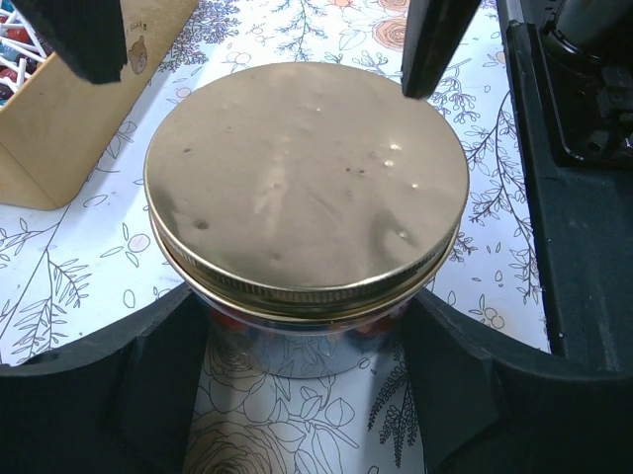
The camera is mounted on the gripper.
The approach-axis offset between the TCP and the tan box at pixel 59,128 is six centimetres.
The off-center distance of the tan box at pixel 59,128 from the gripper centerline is ten centimetres left.
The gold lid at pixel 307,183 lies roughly six centimetres from the fingertips.
